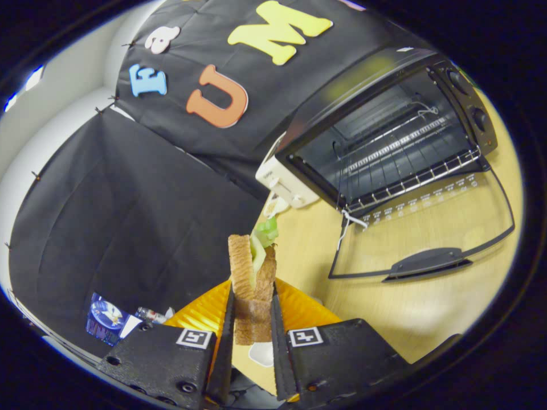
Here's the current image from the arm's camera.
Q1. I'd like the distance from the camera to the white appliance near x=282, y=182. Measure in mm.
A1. 436

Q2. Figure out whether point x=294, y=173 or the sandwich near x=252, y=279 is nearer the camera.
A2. sandwich near x=252, y=279

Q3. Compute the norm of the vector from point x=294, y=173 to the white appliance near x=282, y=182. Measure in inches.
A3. 6.2

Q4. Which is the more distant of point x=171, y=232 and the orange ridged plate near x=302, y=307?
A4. point x=171, y=232

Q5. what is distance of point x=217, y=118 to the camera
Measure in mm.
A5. 754

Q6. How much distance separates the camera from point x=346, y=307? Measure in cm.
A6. 20.3

